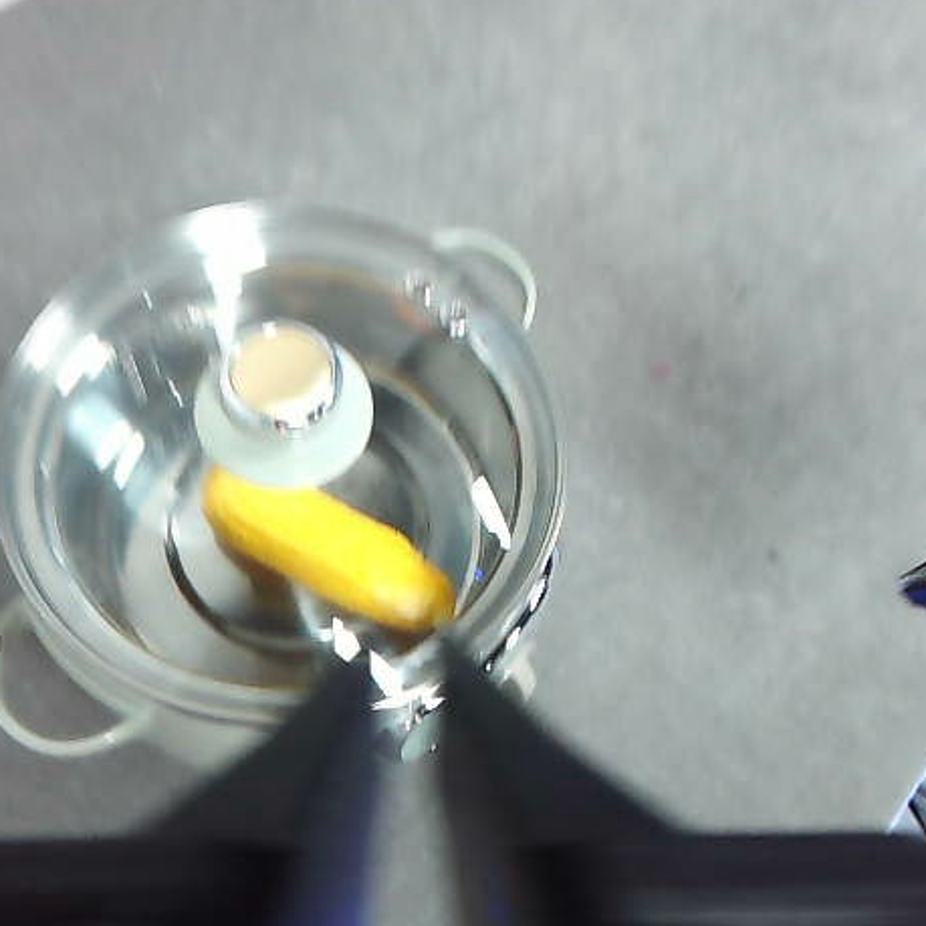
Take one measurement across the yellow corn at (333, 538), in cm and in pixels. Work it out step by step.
Actual span ≈ 4.3 cm
Edge pixels: (307, 587), (350, 507)
Span in pixels = √((350 − 307)² + (587 − 507)²) = 91 px
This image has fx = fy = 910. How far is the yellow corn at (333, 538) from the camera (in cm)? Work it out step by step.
Distance = focal length × actual span ÷ span in pixels = 910 × 4.3 ÷ 91 = 43.0 cm
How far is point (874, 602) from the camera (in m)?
0.534
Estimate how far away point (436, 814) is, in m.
0.467
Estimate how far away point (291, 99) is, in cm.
66.4
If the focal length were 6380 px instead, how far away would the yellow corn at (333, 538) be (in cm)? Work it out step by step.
Distance = focal length × actual span ÷ span in pixels = 6380 × 4.3 ÷ 91 = 301.5 cm
